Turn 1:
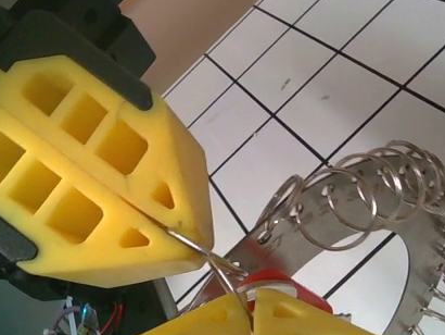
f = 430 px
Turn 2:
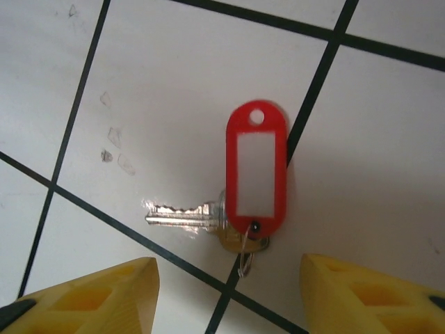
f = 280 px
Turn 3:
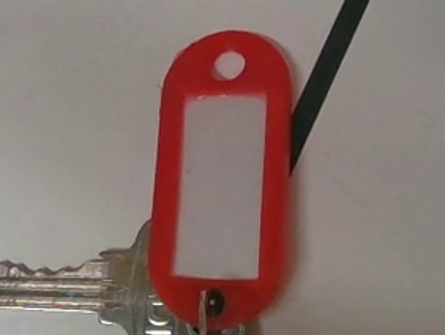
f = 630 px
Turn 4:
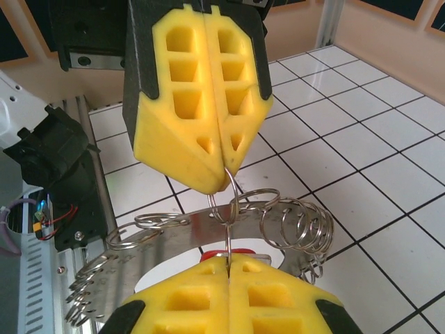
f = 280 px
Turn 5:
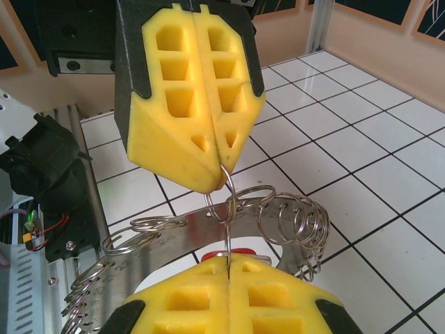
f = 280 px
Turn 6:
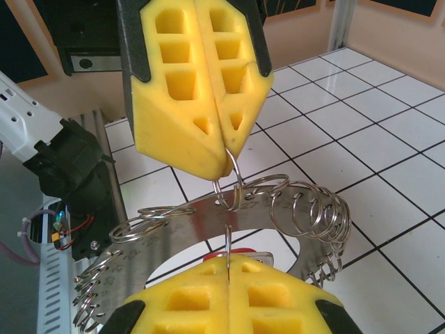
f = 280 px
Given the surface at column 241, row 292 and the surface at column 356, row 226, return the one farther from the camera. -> the surface at column 356, row 226
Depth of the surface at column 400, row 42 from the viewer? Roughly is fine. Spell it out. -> sixty-eight centimetres
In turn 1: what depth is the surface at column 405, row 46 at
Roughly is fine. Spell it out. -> forty-one centimetres
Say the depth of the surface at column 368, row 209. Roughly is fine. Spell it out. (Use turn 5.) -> forty-two centimetres
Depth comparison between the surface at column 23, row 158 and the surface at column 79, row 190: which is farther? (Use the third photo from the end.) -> the surface at column 79, row 190
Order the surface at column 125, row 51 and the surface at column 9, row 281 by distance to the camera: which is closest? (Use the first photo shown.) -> the surface at column 125, row 51
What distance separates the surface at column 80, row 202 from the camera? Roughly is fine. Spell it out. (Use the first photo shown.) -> ten centimetres
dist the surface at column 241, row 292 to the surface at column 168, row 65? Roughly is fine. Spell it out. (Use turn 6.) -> seven centimetres
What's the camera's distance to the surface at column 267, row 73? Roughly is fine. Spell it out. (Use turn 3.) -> ten centimetres
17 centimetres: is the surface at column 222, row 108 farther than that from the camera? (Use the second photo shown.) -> no
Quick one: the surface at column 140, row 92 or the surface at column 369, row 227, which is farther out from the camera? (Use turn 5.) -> the surface at column 369, row 227
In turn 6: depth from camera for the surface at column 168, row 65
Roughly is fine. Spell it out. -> nine centimetres
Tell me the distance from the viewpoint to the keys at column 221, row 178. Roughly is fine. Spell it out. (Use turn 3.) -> ten centimetres
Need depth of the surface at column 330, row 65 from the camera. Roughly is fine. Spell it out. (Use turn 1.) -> forty-six centimetres
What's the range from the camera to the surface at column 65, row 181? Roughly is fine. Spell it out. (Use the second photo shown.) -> thirteen centimetres
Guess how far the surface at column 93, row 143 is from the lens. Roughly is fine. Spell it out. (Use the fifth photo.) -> fifty-five centimetres
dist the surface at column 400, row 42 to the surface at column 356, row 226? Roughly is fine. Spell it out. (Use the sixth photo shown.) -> fifty-six centimetres
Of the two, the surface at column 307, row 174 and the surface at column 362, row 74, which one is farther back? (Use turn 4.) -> the surface at column 362, row 74
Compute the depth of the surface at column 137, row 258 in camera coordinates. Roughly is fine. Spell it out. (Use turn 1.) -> ten centimetres
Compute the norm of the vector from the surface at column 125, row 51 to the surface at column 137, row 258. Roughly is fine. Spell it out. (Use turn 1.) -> nine centimetres
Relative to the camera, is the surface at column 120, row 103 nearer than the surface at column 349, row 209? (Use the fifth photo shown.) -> yes
